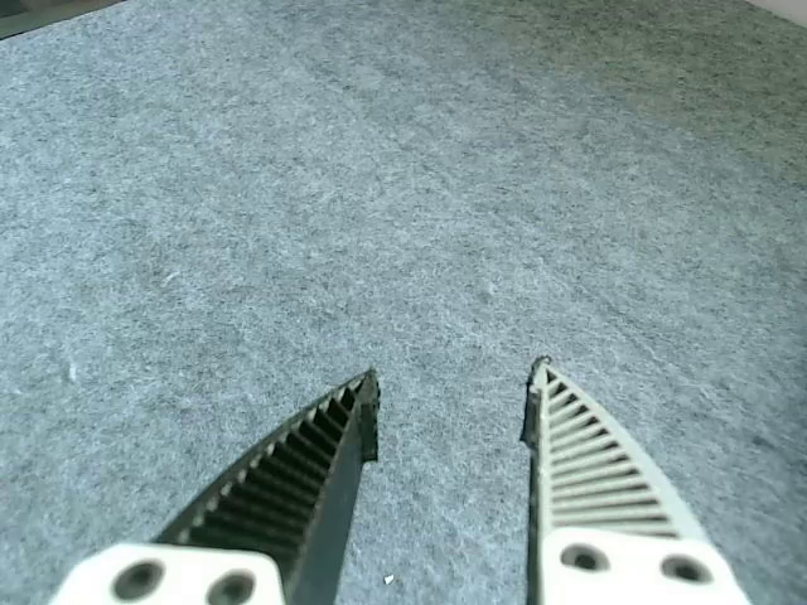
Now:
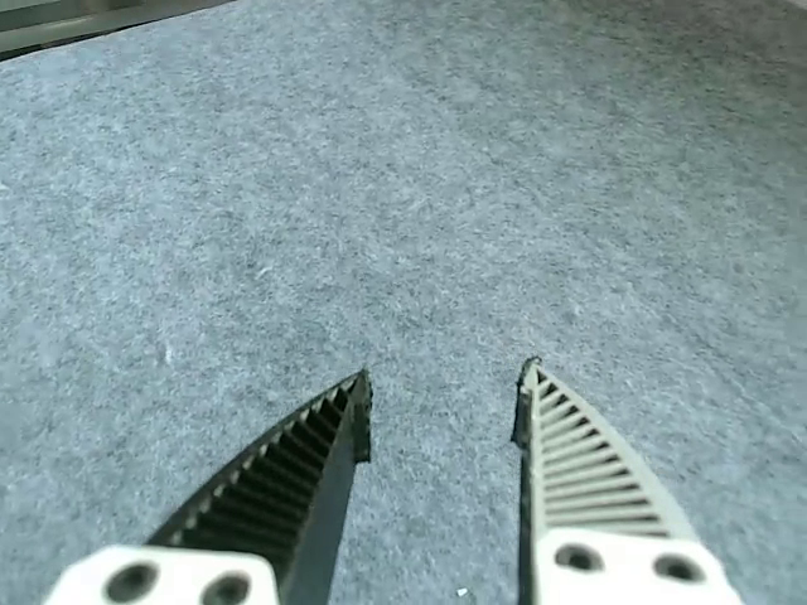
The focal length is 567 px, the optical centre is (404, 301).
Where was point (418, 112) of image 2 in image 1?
[322, 103]
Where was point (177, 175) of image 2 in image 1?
[72, 186]
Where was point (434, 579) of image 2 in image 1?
[362, 569]
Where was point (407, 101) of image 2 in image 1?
[311, 93]
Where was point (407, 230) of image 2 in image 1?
[318, 223]
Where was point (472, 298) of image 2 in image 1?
[387, 286]
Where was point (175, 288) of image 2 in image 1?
[78, 302]
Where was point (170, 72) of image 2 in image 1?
[59, 80]
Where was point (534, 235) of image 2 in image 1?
[445, 218]
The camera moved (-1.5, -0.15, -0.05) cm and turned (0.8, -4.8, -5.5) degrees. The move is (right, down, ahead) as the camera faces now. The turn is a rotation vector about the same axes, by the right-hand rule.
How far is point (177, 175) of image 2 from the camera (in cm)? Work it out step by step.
Same point in image 1: (72, 186)
Lens distortion: small
Corrected for the turn = (72, 186) rotated by (-0.8, 4.8, 5.5) degrees = (145, 171)
Parallax in x = 145 - 177 = -32 px
Pixels from centre = 145 - 404 = -259 px
Depth = (focal length * move right - pixels from centre * move ahead) / parallax = (567 * (-1.5) - (-259) * (-0.05)) / (-32) = (-850.5 - 12.95) / (-32) = -863.45 / (-32) = 27.0 cm
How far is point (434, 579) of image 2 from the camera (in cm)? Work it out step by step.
Same point in image 1: (362, 569)
Lens distortion: small
Corrected for the turn = (362, 569) rotated by (-0.8, 4.8, 5.5) degrees = (383, 574)
Parallax in x = 383 - 434 = -51 px
Pixels from centre = 383 - 404 = -21 px
Depth = (focal length * move right - pixels from centre * move ahead) / parallax = (567 * (-1.5) - (-21) * (-0.05)) / (-51) = (-850.5 - 1.05) / (-51) = -851.55 / (-51) = 16.7 cm
